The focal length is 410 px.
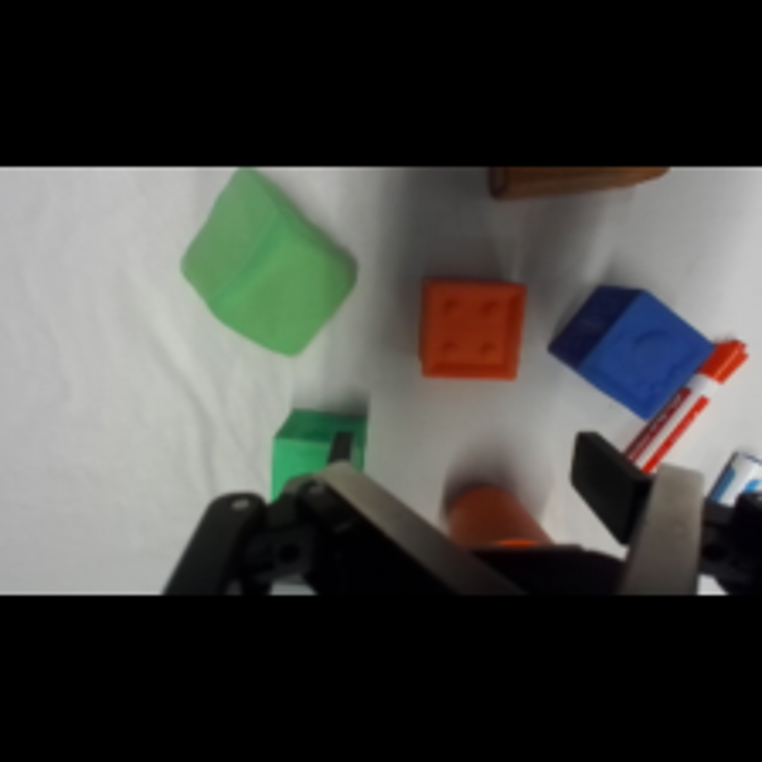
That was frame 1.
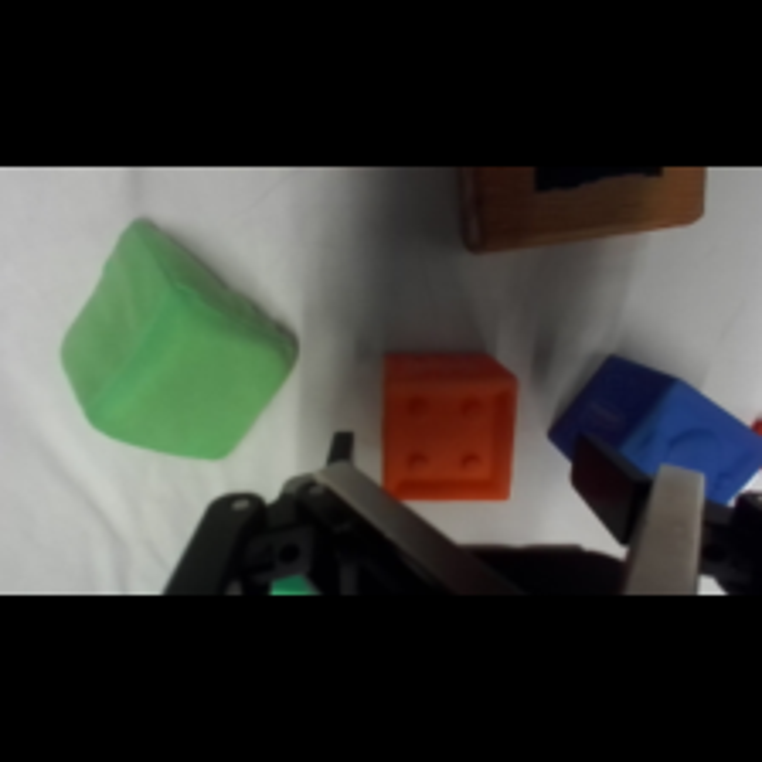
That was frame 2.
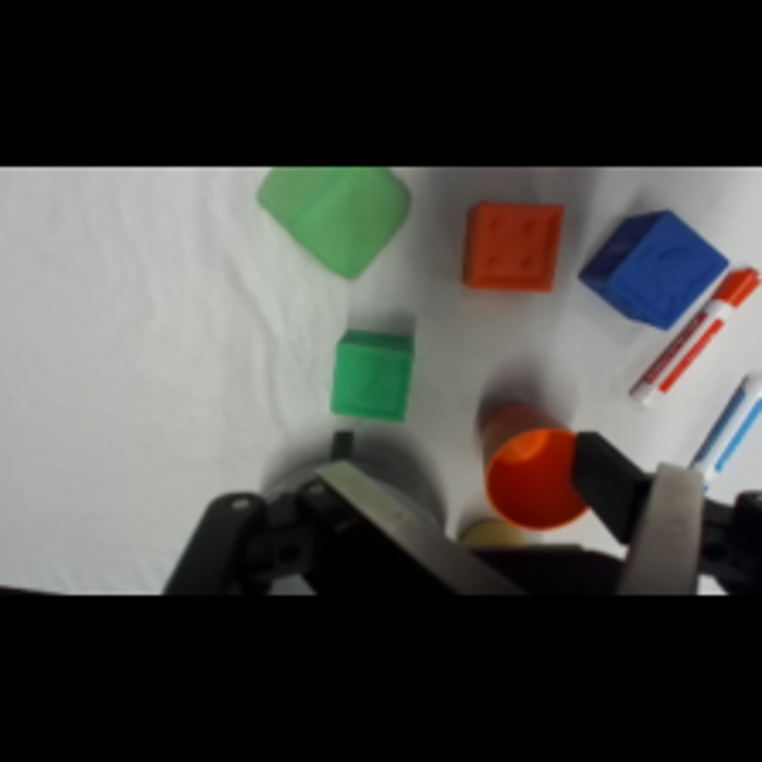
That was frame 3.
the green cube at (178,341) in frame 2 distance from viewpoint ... 16.8 centimeters
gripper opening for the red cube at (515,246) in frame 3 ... 5.8 centimeters
